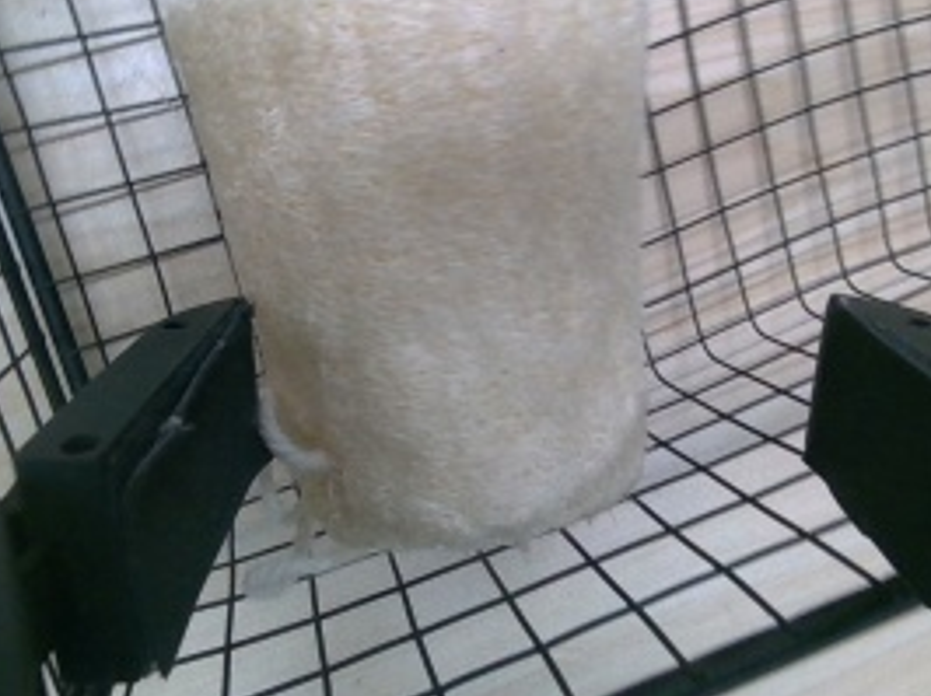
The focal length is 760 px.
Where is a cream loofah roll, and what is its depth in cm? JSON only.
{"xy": [414, 85], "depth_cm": 7.3}
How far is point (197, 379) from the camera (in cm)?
7.9
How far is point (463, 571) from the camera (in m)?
0.168
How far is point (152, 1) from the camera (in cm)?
13.2
